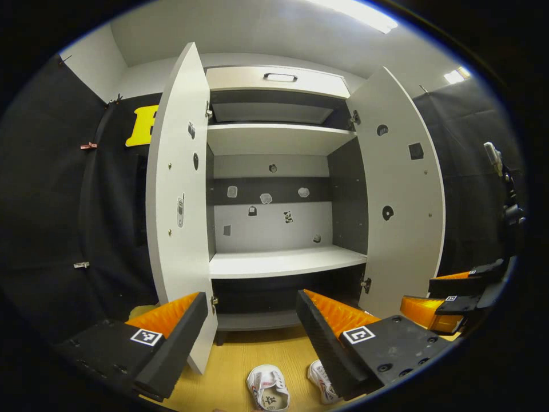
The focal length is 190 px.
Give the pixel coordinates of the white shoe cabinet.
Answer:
(285, 260)

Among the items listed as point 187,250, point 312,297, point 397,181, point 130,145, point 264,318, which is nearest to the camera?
point 312,297

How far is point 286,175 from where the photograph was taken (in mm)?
724

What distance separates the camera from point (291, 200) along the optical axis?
0.725 m

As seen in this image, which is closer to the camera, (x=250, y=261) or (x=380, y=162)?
(x=380, y=162)

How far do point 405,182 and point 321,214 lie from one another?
444 millimetres

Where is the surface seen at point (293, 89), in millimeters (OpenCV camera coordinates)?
(74, -418, 470)

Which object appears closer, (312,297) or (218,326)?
(312,297)

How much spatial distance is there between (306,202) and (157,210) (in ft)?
2.040

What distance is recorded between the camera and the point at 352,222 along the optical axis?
0.587 meters

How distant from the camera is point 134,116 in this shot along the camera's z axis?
68.2 centimetres

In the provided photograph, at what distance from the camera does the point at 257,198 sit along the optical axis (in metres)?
0.701

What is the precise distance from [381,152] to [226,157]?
1.799 feet

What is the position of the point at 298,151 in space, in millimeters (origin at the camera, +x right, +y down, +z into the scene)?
(99, -244, 700)

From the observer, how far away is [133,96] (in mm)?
675

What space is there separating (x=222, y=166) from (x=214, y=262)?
1.348 ft

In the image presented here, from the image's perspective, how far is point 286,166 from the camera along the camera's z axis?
28.55 inches

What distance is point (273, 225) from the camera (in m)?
0.710

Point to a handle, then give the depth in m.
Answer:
(279,77), 0.462 m
